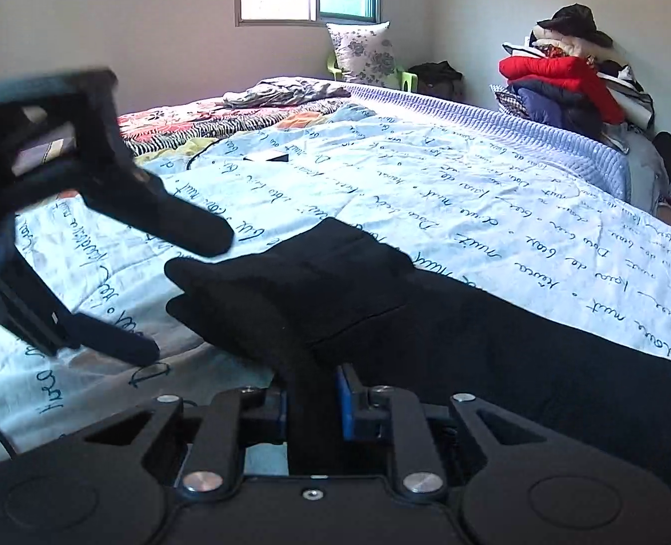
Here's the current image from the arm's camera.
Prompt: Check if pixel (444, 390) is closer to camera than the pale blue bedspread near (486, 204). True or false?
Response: True

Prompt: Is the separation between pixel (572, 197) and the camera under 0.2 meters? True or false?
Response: False

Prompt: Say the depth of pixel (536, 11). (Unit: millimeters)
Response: 1811 millimeters

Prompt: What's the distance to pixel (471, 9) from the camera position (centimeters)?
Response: 222 centimeters

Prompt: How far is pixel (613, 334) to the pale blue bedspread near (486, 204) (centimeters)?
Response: 24 centimeters

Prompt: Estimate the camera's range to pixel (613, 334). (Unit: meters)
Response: 0.23 meters

